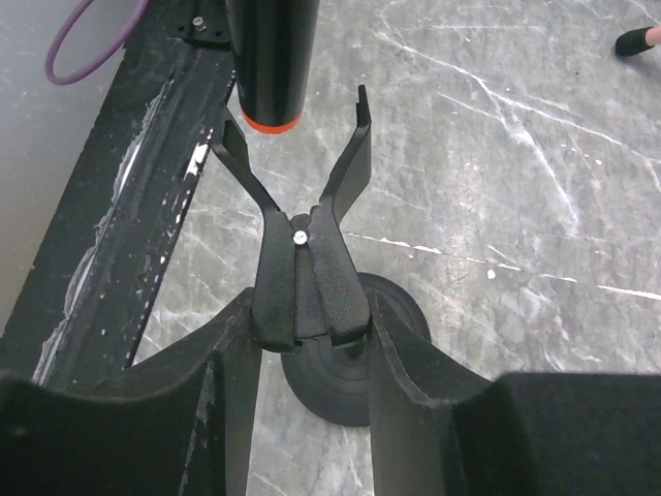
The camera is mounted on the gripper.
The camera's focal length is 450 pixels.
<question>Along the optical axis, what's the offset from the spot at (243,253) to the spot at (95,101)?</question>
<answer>6.1 cm</answer>
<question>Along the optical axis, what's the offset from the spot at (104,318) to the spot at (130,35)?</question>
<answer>8.4 cm</answer>
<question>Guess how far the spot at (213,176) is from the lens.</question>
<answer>39.4 cm</answer>
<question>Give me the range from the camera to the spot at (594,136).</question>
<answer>36.1 cm</answer>
